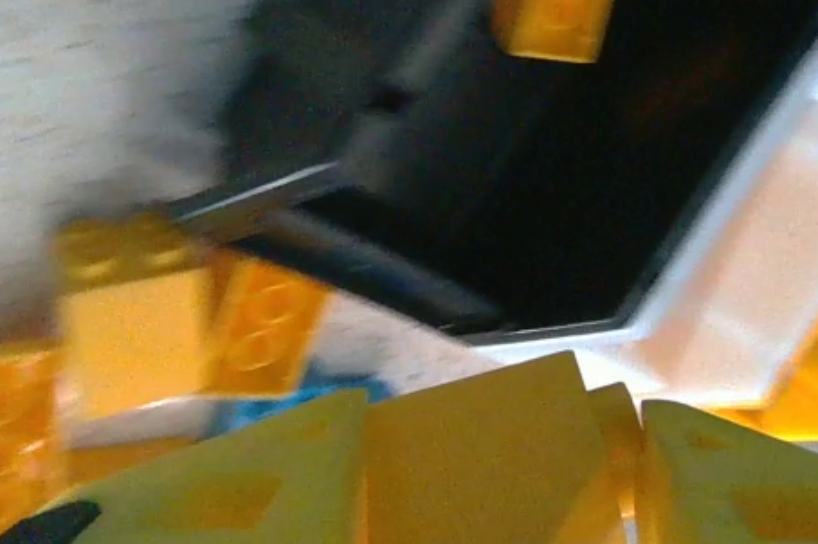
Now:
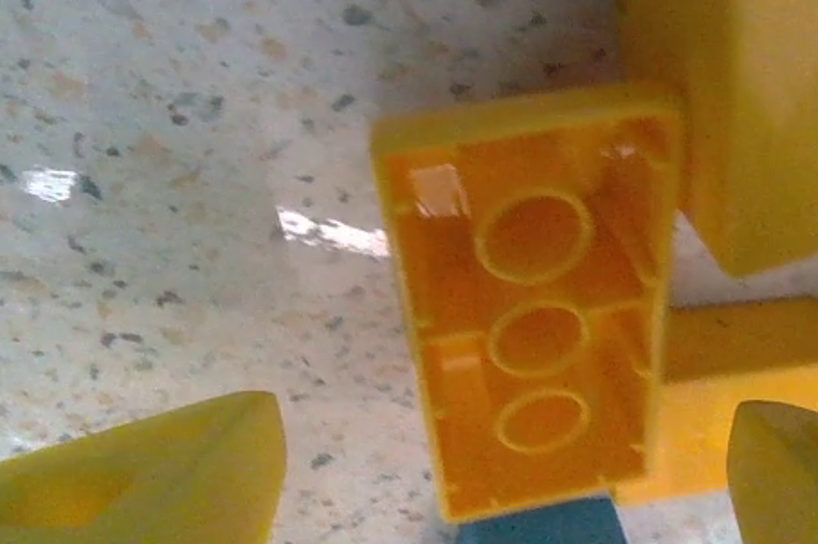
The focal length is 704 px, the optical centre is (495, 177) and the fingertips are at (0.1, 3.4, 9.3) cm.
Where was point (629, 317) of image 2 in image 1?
[41, 448]
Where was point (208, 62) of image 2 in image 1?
out of view
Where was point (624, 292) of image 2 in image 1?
[36, 435]
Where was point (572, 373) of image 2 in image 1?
[5, 480]
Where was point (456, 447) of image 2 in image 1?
out of view
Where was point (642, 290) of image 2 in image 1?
[44, 434]
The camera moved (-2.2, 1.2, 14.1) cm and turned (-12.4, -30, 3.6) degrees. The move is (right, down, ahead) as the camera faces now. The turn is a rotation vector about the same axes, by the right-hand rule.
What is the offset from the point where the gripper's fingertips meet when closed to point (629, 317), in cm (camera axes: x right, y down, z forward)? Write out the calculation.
In image 1: (41, 448)
Lens distortion: small
Corrected for the turn = (41, 448) rotated by (12.4, 30, -3.6) degrees = (481, 266)
Disparity in x = 481 - 629 = -148 px
Pixels from centre = 481 - 495 = -14 px
Depth = (focal length · move right - pixels from centre · move ahead) / disparity = (704 · (-2.2) - (-14) · 14.1) / (-148) = (-1548.8 - (-197.4)) / (-148) = -1351.4 / (-148) = 9.1 cm
Right of the camera = (x - centre x) · depth / focal length = (629 - 495) · 9.1 / 704 = 1.7 cm
Down from the camera = (y - centre y) · depth / focal length = (317 - 177) · 9.1 / 704 = 1.8 cm
From the fingertips = (right, down, depth) - fingertips = (1.7, 1.8, 9.1) - (0.1, 3.4, 9.3) = (1.6, -1.6, -0.2) cm
Would closing now pinch that exact spot? maybe
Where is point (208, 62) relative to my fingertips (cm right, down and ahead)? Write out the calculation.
In image 1: out of view, so can't triangulate
Estimated depth ≈ 8.1 cm
Right of the camera = (x - centre x) · depth / focal length = (208 - 495) · 8.1 / 704 = -3.3 cm
Down from the camera = (y - centre y) · depth / focal length = (62 - 177) · 8.1 / 704 = -1.3 cm
From the fingertips = (right, down, depth) - fingertips = (-3.3, -1.3, 8.1) - (0.1, 3.4, 9.3) = (-3.4, -4.7, -1.2) cm
Would closing now pinch that exact spot? no
